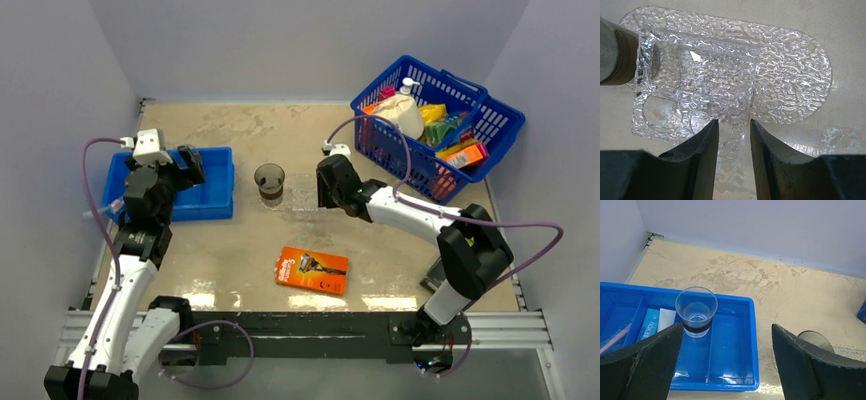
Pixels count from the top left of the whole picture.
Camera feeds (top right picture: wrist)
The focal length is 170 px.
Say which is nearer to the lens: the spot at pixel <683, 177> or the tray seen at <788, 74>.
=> the spot at pixel <683, 177>
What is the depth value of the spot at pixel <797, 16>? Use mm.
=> 202 mm
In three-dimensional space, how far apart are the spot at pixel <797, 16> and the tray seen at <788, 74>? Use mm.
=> 70 mm
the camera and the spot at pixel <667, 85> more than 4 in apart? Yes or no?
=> yes
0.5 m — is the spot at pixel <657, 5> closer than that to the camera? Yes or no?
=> yes
